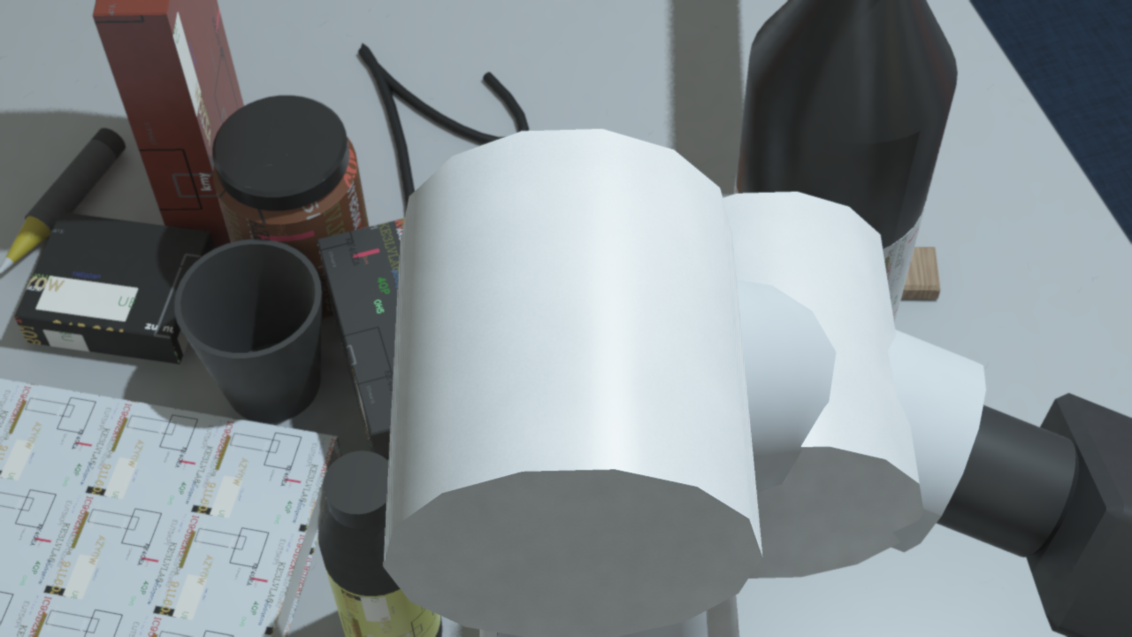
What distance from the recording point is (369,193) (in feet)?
3.164

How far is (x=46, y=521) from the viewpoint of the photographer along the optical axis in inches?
32.08

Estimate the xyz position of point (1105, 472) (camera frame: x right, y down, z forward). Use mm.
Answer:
(196, 56, 601)

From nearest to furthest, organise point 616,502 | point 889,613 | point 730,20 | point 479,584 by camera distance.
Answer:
point 616,502
point 479,584
point 889,613
point 730,20

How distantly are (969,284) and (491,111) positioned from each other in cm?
30.1

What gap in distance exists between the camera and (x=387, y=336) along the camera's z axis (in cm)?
81.2

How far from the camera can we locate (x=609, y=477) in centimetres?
40.9

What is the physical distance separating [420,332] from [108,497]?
16.58 inches

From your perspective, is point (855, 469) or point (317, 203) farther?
point (317, 203)

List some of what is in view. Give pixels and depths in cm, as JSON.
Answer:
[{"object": "box", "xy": [110, 287], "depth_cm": 89.5}]

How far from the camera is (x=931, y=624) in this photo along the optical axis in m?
0.805

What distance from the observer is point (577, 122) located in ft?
3.259

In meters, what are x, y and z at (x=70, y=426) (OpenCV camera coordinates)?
(-0.254, 0.055, 0.846)

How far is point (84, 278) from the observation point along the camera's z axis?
35.38 inches

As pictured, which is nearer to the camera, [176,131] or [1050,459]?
[1050,459]

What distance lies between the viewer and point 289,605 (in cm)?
80.9

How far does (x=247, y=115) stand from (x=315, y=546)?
0.733 feet

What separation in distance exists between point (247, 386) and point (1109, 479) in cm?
43.0
